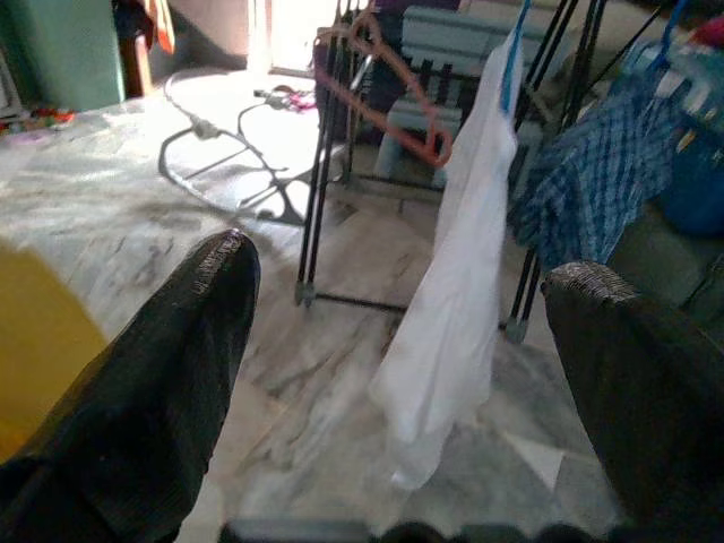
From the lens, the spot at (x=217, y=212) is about 60.9 in away.
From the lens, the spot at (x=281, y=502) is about 32.3 in away.
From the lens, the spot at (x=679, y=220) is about 36.6 in away.
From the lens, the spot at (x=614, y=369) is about 3.0 in away.
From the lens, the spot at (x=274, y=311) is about 47.2 in away.
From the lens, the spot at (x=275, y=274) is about 52.0 in away.
